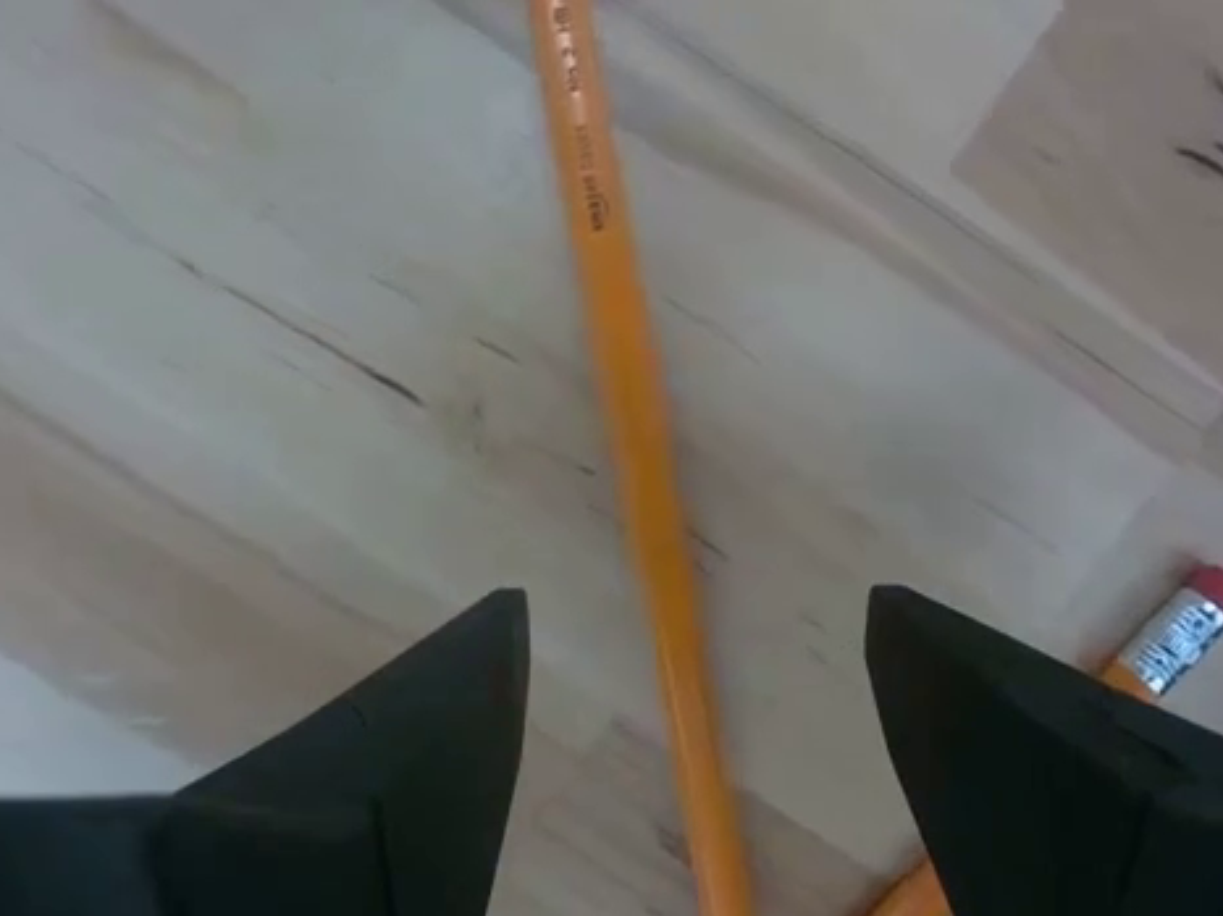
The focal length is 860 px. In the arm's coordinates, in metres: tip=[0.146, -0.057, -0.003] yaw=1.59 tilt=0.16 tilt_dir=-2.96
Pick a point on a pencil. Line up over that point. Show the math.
Pencil: at (628, 442)
Spot straight below the gripper: (697, 575)
Error right in the picture ≈ -0.011 m
Error up in the picture ≈ 0.020 m
Picture right, in the arm's axes = (cos(yaw), sin(yaw)) = (cos(1.59), sin(1.59)) = (-0.019, 1.000)
Picture up, in the arm's axes = (-sin(yaw), cos(yaw)) = (-1.000, -0.019)
Move = error right × picture right + error up × picture up = -0.011 × (-0.019, 1.000) + 0.020 × (-1.000, -0.019) = (-0.020, -0.011) m
Goal = tip + move = (0.146, -0.057) + (-0.020, -0.011) = (0.126, -0.068) m
Distance to move = √((-0.020)² + (-0.011)²) = 0.023 m
Lined up before moving (within 0.02 m)? 0.023 ≥ 0.02, so no
